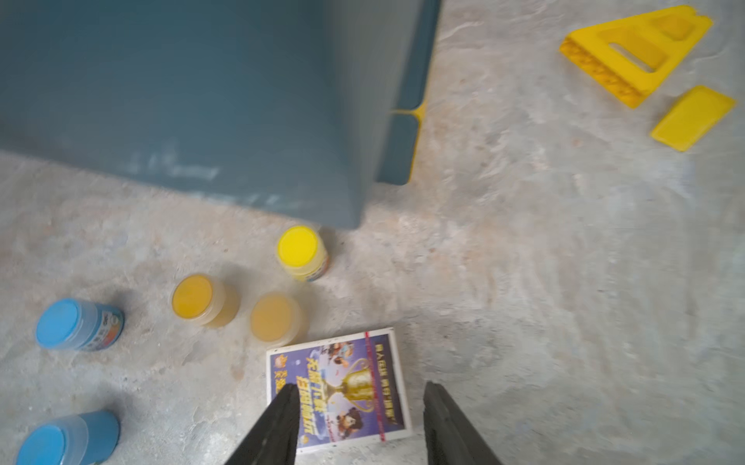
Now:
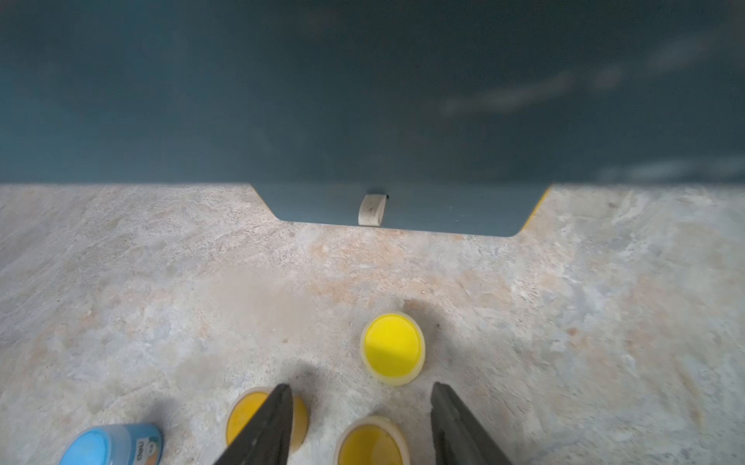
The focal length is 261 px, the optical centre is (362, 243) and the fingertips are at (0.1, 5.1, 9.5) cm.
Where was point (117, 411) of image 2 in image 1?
[83, 298]
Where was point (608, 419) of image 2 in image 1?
[439, 302]
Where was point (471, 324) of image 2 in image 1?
[366, 243]
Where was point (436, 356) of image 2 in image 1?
[337, 263]
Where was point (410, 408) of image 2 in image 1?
[314, 296]
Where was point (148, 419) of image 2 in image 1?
[111, 304]
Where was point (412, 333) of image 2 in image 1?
[313, 239]
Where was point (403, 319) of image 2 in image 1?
[308, 230]
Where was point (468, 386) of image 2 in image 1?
[356, 283]
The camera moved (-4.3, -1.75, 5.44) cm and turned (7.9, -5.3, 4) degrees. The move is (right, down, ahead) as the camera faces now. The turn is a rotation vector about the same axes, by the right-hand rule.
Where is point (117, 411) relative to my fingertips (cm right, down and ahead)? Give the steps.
In image 1: (83, 298)
Lens distortion: small, but non-square pixels can throw off triangulation
Depth by eye ≈ 18.2 cm
Right of the camera ≈ -17.1 cm
Down from the camera ≈ 10.9 cm
From the fingertips = (right, down, depth) − fingertips = (-17.1, 10.9, 18.2) − (0.1, 5.1, 9.5) = (-17.2, 5.8, 8.7) cm
Is that point where the fingertips would close? no
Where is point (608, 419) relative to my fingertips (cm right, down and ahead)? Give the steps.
In image 1: (439, 302)
Lens distortion: small
Corrected for the turn = (439, 302) rotated by (-7.9, 5.3, -4) degrees = (476, 337)
Shift in x = 476 − 608 = -132 px
Pixels from centre = 476 − 362 = 114 px
Depth = (focal length × move right − pixels from centre × move ahead) ÷ shift = (261 × (-4.3) − 114 × 5.44) ÷ (-132) = (-1122.3 − 620.16) ÷ (-132) = -1742.46 ÷ (-132) = 13.2 cm
Right of the camera ≈ 12.5 cm
Down from the camera ≈ 8.3 cm
From the fingertips = (right, down, depth) − fingertips = (12.5, 8.3, 13.2) − (0.1, 5.1, 9.5) = (12.4, 3.2, 3.7) cm
Is that point where the fingertips would close? no
